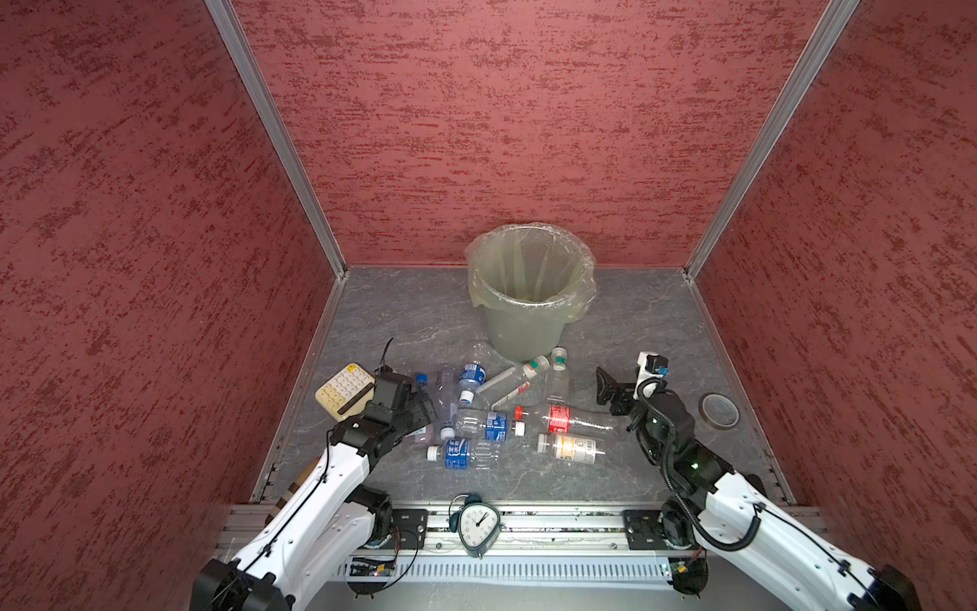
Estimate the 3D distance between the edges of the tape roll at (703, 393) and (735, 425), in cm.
9.7
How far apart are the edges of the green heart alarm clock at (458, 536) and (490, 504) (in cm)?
8.4
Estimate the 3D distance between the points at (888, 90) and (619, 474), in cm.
88.1
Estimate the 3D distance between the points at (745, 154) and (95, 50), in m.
1.276
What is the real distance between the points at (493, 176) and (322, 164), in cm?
45.8
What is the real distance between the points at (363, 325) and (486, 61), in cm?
76.1
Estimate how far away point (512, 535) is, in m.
0.759
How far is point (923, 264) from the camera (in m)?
0.587
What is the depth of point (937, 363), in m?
0.568
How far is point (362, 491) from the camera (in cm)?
68.0
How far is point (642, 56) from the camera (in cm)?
77.6
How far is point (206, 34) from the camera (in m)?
0.705
